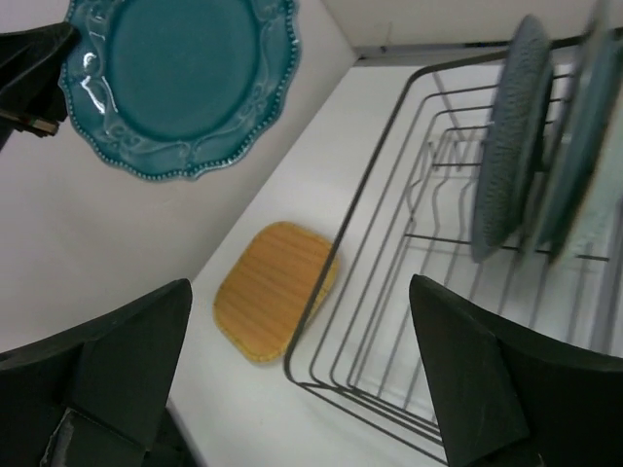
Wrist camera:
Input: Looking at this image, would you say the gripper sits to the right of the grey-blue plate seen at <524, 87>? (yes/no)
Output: No.
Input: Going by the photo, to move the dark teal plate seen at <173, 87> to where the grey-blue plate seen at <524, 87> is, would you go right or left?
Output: Right.
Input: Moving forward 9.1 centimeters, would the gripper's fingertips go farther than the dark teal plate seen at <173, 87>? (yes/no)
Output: No.
